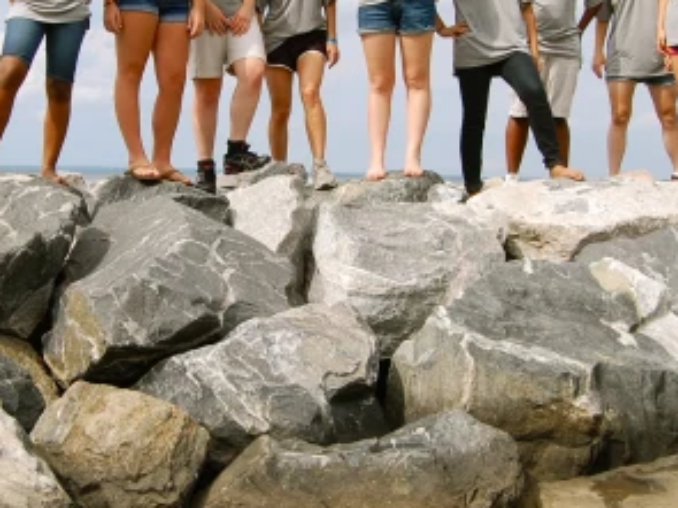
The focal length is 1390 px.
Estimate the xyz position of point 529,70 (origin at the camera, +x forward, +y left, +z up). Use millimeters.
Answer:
(10759, -1466, 1421)

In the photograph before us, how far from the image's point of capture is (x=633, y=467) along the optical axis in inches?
296

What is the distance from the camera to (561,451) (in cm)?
759

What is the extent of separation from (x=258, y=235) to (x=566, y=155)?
357cm

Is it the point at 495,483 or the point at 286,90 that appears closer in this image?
the point at 495,483

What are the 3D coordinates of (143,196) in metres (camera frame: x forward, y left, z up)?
(9.34, 1.32, 0.39)

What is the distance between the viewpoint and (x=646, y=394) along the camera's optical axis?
792 cm

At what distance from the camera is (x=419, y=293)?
344 inches

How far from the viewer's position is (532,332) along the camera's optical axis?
26.4 ft

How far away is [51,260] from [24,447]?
205 cm

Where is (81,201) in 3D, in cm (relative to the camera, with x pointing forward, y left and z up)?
(900, 168, 35)

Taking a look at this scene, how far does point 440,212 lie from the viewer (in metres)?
9.55

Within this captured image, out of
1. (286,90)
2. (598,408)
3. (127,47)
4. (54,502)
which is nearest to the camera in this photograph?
(54,502)

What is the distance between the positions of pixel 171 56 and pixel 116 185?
1.00 m

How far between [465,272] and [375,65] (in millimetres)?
2026

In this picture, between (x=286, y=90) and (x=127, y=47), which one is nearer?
(x=127, y=47)

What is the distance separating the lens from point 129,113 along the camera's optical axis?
9.78 meters

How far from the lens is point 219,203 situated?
962cm

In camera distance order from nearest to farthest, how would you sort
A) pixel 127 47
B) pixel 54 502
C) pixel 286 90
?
pixel 54 502 → pixel 127 47 → pixel 286 90

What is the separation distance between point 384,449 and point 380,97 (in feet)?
13.0

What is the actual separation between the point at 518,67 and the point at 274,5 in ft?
6.40

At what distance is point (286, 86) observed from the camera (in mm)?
11166

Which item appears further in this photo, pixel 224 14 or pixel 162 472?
pixel 224 14
